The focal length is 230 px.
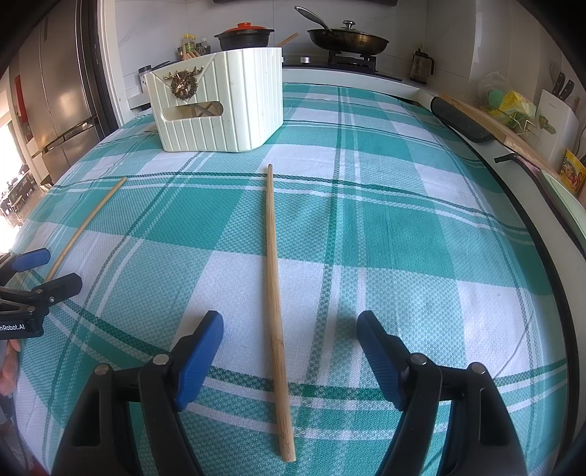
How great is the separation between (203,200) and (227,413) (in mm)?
168

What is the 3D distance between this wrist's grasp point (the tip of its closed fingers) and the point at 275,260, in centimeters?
3.6

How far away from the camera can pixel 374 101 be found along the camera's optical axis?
0.436 metres

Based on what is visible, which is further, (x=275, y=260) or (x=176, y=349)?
(x=275, y=260)

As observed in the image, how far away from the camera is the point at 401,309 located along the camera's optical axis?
12.1 cm

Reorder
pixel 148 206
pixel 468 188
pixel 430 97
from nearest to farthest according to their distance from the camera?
pixel 148 206 < pixel 468 188 < pixel 430 97

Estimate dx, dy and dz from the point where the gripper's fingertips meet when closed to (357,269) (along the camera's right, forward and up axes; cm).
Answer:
(4.3, 1.2, 2.6)

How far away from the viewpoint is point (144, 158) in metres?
0.262

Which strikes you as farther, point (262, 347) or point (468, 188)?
point (468, 188)

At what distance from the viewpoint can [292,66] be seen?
530 millimetres

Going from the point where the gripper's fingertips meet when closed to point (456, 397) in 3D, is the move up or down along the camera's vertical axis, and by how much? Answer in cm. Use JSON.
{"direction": "down", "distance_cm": 1.6}

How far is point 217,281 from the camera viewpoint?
13.6cm

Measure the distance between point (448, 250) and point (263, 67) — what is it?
0.259 meters

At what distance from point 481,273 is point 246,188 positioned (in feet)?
0.713

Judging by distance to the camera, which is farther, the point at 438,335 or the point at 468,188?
the point at 468,188

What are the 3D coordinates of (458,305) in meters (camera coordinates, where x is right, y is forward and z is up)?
(0.116, 0.119, -0.036)

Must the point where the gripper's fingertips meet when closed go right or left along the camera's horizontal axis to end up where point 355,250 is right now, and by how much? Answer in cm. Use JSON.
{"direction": "right", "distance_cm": 4.4}

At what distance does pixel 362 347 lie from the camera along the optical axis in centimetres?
10.2

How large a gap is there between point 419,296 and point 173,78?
1.033ft

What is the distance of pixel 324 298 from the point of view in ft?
0.422

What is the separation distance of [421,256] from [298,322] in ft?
0.335

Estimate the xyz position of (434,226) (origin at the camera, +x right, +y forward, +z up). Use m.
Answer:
(0.126, 0.165, 0.023)

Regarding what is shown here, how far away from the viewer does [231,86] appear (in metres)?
0.178

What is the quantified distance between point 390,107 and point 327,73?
0.232 m

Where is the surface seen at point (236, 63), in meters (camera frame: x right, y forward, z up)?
(-0.051, 0.158, 0.185)

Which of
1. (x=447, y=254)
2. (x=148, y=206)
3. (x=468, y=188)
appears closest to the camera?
(x=447, y=254)

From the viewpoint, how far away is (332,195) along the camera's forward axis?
18.9 cm
